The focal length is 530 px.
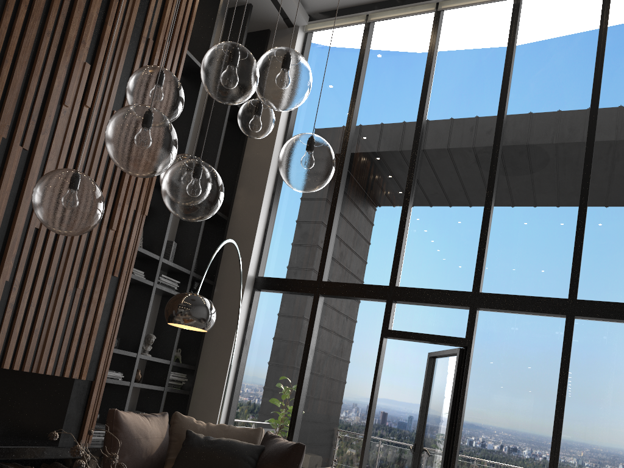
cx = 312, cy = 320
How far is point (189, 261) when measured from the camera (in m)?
6.01

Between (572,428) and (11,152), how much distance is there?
5035 millimetres

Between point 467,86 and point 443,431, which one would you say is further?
point 467,86

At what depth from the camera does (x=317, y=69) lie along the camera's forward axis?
22.2ft

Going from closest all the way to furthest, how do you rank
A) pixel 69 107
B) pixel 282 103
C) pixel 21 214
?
pixel 282 103 < pixel 21 214 < pixel 69 107

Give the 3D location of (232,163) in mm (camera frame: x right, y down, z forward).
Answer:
(-991, -1966, 6645)

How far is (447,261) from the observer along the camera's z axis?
552 cm

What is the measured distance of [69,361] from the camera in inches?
176

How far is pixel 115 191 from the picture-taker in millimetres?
4720

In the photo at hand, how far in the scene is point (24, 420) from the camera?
174 inches

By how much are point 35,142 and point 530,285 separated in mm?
4436

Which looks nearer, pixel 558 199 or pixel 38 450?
pixel 38 450

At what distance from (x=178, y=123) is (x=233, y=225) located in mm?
1294

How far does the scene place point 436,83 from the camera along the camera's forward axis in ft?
19.7

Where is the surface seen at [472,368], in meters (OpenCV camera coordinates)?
(1.56, 0.47, 5.18)

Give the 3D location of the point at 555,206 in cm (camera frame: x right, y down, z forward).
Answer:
(236, -111, 517)

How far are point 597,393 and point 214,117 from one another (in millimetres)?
5044

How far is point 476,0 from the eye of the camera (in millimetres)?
5855

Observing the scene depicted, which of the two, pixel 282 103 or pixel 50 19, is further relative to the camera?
pixel 50 19

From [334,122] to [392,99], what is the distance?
74cm

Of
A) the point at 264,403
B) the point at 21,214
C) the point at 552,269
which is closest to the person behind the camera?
the point at 21,214

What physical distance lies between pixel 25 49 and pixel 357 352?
392 centimetres

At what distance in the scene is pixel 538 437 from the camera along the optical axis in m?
4.81
